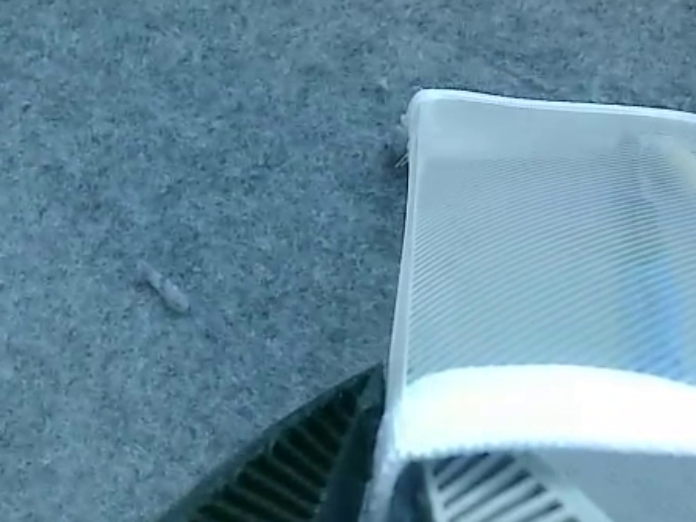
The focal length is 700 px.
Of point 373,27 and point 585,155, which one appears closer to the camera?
point 585,155

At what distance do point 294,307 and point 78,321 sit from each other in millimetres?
94

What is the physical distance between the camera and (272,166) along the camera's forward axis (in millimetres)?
305

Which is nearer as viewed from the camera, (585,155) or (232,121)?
(585,155)

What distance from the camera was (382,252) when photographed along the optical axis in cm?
28.5

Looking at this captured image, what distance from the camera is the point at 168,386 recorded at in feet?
0.968

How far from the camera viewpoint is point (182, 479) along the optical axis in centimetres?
28.6

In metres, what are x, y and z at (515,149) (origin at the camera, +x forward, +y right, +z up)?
(0.236, 0.056, 0.038)

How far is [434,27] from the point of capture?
0.301m

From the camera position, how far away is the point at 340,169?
0.975ft

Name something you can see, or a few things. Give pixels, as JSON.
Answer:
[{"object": "pouch", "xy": [610, 263]}]

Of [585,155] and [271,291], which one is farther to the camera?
[271,291]

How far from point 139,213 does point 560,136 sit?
0.180m

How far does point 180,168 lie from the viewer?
1.031 feet

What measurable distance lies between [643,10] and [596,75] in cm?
3.3

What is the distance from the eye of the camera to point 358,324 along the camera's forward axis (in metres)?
0.282

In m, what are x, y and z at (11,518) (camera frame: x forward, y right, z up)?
(0.298, -0.136, -0.105)

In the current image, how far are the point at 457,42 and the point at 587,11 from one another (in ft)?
0.177
